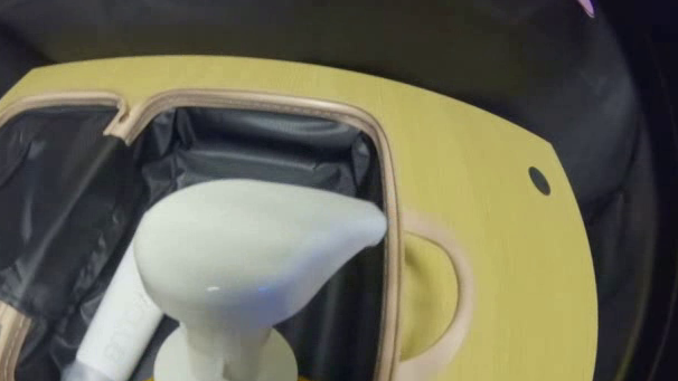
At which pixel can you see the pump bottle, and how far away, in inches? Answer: (234, 302), 2.4 inches
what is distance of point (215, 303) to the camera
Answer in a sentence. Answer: It's about 2.3 inches away.
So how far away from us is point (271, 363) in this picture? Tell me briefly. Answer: Close to 3.6 inches.
